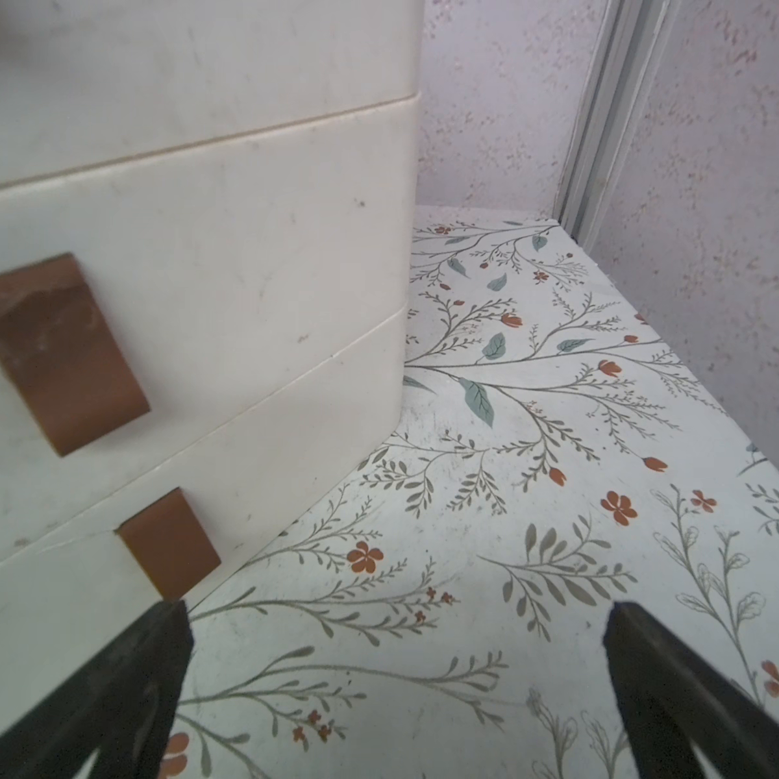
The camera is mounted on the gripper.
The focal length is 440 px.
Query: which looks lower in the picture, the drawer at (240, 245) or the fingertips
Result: the fingertips
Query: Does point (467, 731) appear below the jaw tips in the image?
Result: yes
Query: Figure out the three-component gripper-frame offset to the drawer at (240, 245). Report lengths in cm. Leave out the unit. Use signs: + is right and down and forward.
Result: [-4.4, -6.6, 5.8]
